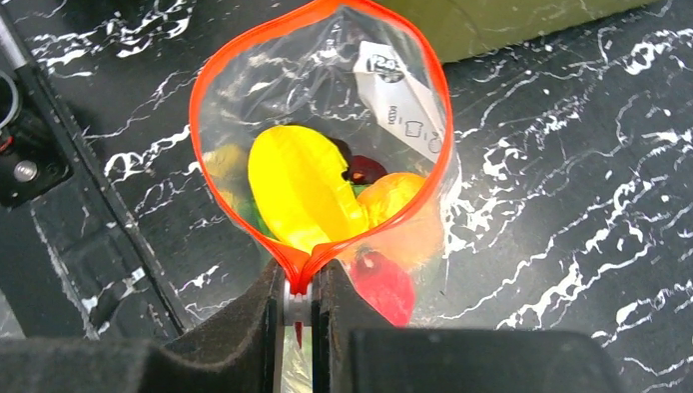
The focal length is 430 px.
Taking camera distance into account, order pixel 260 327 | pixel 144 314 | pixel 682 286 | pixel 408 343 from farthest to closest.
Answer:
pixel 682 286 → pixel 144 314 → pixel 260 327 → pixel 408 343

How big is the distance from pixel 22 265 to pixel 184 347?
404 mm

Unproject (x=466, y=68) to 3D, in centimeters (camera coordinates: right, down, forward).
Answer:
(12.2, -12.9, 45.1)

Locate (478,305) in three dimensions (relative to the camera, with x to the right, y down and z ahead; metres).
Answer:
(0.122, 0.101, 0.402)

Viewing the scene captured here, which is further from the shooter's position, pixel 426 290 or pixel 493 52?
pixel 493 52

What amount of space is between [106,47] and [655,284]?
0.58 m

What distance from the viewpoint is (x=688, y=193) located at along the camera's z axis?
0.44m

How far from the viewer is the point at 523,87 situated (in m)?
0.45

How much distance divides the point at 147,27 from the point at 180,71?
0.197 feet

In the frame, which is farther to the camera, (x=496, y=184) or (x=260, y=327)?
(x=496, y=184)

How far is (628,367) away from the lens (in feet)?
1.31

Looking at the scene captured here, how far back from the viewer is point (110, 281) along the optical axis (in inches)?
15.06

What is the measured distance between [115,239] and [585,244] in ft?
1.46

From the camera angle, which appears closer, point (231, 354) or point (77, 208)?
point (231, 354)

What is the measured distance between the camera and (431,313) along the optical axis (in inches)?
15.63

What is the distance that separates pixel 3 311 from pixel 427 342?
47.0 centimetres

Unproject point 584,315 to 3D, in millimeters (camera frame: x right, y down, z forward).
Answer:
(222, 111, 407)

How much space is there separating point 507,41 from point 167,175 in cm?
34.5

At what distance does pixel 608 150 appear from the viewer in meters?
0.44

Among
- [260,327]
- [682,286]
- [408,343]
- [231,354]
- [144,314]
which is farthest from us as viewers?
[682,286]

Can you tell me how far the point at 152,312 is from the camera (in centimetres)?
38.0

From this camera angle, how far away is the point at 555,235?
0.42 meters

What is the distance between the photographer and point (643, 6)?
1.579 ft
